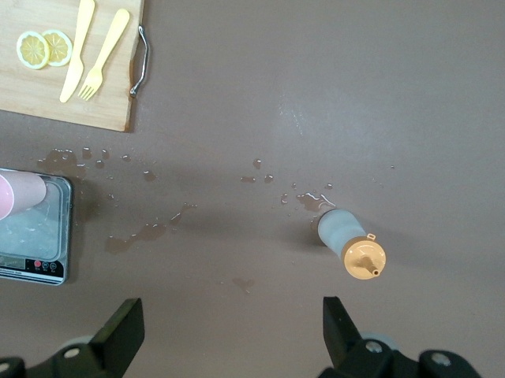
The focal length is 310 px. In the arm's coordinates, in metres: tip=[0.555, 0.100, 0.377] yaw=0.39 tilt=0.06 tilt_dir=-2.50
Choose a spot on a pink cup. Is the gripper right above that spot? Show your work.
Pink cup: pixel (24, 189)
Where the gripper would land: (259, 195)
Offset right in the image ≈ -0.352 m
Offset up in the image ≈ 0.026 m
Image right, in the arm's axes = (cos(yaw), sin(yaw)) = (cos(0.39), sin(0.39)) = (0.925, 0.380)
Image up, in the arm's axes = (-sin(yaw), cos(yaw)) = (-0.380, 0.925)
Move = offset right · image right + offset up · image up = -0.352 · (0.925, 0.380) + 0.026 · (-0.380, 0.925) = (-0.335, -0.110) m
Goal = tip + move = (0.555, 0.100) + (-0.335, -0.110) = (0.220, -0.010) m
Length of the move = √((-0.335)² + (-0.110)²) = 0.353 m
Lined up (within 0.02 m)? 0.353 ≥ 0.02, so no
